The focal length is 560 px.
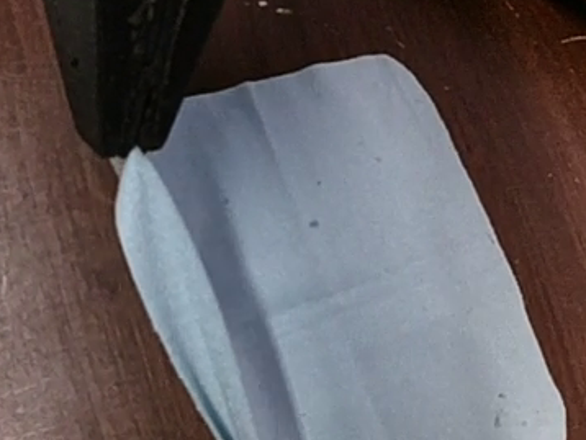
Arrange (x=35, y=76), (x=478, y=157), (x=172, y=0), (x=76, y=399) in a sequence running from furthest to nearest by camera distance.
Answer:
1. (x=478, y=157)
2. (x=35, y=76)
3. (x=76, y=399)
4. (x=172, y=0)

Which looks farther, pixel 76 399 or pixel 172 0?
pixel 76 399

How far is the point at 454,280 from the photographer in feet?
0.487

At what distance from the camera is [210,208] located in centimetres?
13.9

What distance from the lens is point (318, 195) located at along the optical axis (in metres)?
0.147

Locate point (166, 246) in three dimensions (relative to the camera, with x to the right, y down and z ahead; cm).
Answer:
(-2.2, 0.5, 9.6)

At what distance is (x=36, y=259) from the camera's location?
126 millimetres

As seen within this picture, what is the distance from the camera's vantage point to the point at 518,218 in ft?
0.524

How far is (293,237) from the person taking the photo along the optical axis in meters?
0.142

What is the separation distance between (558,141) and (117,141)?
5.84 inches

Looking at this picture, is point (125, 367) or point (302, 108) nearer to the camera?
point (125, 367)

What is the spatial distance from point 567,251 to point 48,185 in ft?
0.501

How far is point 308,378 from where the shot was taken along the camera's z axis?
0.433 ft

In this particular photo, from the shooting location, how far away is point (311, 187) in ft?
0.483

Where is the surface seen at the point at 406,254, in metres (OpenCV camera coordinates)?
(0.031, 0.009, 0.148)

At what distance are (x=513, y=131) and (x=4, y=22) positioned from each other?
0.162m

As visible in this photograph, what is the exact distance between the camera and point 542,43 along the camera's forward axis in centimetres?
18.6

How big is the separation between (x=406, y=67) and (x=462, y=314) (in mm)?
77

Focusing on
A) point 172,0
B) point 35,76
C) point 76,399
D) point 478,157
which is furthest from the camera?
point 478,157

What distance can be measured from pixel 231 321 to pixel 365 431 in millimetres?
43

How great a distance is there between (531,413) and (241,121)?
0.116 metres

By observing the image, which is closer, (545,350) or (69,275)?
(69,275)

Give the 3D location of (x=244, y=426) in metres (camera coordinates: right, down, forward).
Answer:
(-0.008, 0.037, 0.095)
